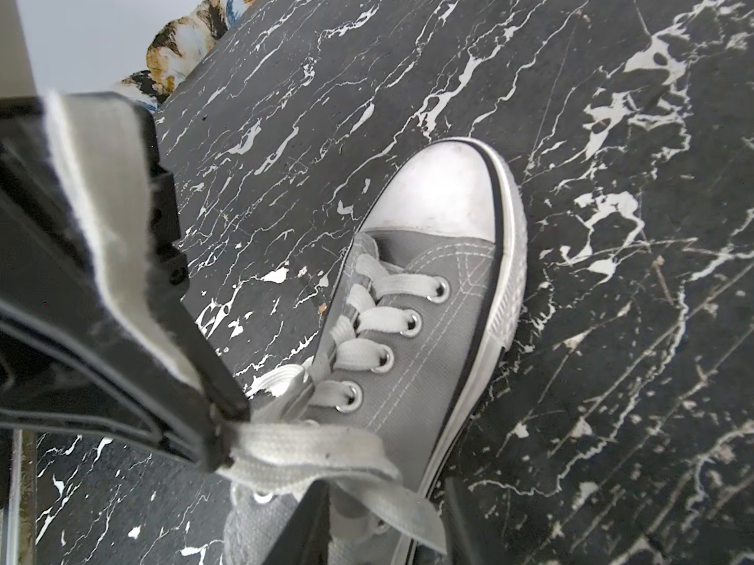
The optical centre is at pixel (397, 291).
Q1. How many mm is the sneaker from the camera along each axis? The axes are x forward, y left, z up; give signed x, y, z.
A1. (144, -5, -20)

